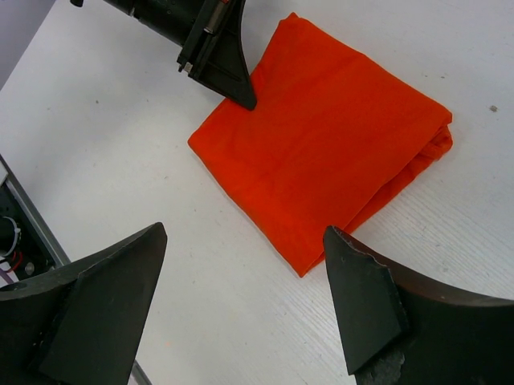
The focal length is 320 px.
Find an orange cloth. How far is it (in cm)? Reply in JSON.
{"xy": [338, 134], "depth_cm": 31.9}
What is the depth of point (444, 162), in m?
0.302
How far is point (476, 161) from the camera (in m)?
0.292
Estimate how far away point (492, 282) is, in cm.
27.5
